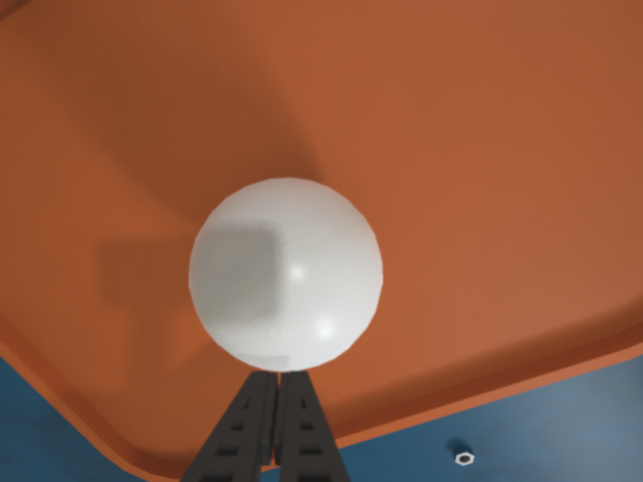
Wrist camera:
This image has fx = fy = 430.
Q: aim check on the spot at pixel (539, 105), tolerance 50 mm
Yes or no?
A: No
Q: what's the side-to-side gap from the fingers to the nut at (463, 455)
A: Looks like 92 mm to the right.
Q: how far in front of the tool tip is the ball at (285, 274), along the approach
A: 21 mm in the pointing direction.
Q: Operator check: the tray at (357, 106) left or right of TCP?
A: Right, that's it.
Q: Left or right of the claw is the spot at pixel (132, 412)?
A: Should be left.
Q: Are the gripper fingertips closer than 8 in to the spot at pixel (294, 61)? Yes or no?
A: Yes
